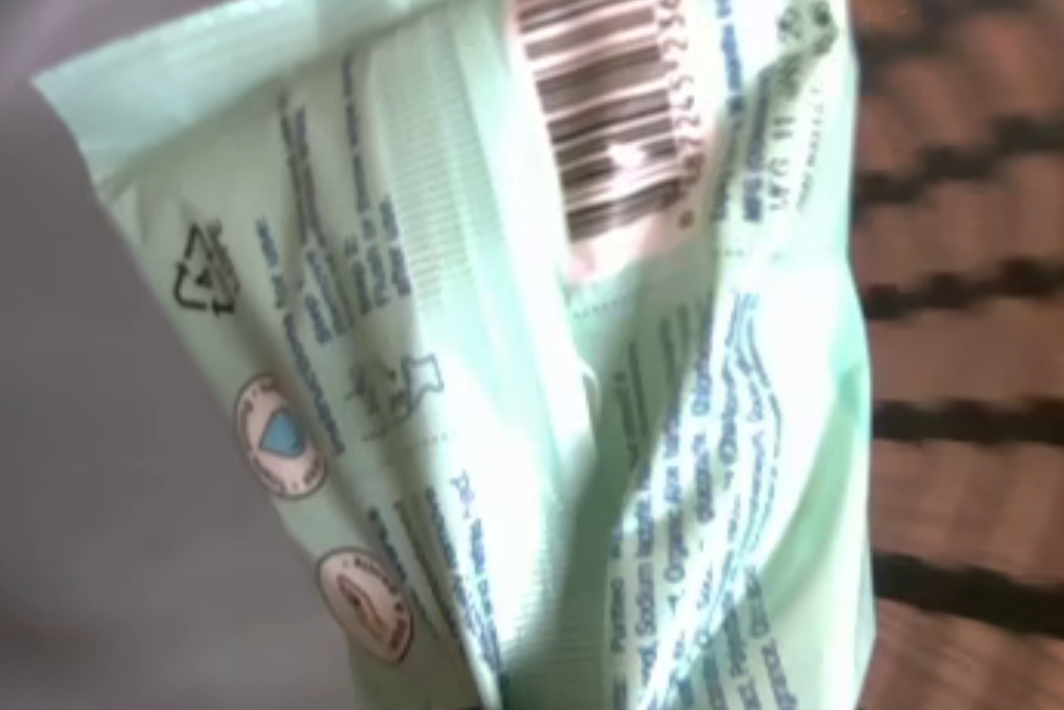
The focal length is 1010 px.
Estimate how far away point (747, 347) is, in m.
0.079
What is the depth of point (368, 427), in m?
0.081
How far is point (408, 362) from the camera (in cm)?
7.9
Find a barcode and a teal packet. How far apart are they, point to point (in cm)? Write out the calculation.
Barcode: at (602, 29), depth ≈ 8.1 cm
Teal packet: at (473, 162), depth ≈ 7.9 cm
Difference across the image ≈ 1.5 cm
Depth difference = 8.1 - 7.9 = 0.2 cm
Total distance = sqrt(difference across the image^2 + depth difference^2) = sqrt(1.5^2 + 0.2^2) = 1.5 cm
